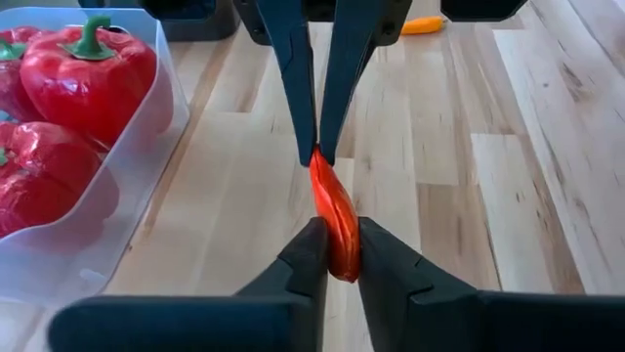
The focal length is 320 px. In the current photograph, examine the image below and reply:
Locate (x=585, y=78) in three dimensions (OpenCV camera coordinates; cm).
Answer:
(23.2, -8.5, 26.8)

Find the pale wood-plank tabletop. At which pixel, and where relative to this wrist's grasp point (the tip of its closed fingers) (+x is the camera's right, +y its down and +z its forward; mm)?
[508, 196], offset (119, -7, 100)

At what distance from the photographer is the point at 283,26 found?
118 mm

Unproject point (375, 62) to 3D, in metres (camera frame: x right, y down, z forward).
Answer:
(0.058, -0.111, 0.300)

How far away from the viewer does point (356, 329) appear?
0.170 meters

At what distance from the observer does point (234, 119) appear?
26.8cm

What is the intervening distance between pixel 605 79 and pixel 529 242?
184 millimetres

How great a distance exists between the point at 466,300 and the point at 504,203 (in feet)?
0.638

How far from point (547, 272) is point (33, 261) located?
0.871 feet

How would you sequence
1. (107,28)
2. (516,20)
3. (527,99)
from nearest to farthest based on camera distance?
(107,28) < (527,99) < (516,20)

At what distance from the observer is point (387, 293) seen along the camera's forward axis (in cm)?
7.1

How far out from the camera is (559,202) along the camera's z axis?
0.669 ft

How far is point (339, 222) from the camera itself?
9.9cm

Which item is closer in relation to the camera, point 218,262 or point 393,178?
point 218,262

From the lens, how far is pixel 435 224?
7.92 inches

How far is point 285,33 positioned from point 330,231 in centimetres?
7.5

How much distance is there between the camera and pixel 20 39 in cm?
22.7

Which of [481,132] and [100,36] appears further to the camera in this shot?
[481,132]
